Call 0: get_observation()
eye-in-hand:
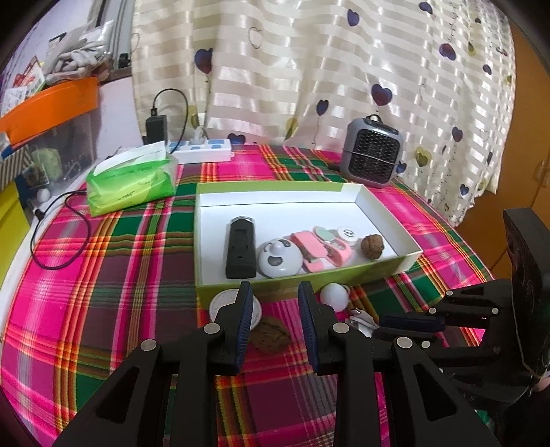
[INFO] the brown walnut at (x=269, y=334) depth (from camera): 13 cm.
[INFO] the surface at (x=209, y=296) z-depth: 15 cm.
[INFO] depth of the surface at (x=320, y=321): 8 cm.
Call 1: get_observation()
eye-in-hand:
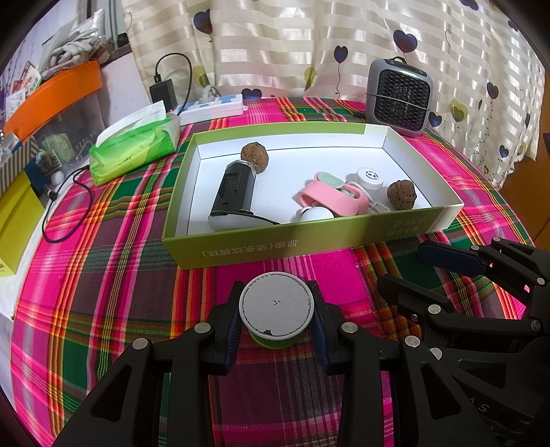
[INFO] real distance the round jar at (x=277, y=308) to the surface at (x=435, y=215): 15 cm.
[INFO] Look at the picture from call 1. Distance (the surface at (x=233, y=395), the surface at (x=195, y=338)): 5 cm.
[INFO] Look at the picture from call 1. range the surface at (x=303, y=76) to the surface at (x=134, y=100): 41 cm.
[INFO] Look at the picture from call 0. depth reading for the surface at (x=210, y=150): 37 cm.
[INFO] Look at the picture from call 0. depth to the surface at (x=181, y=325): 14 cm.
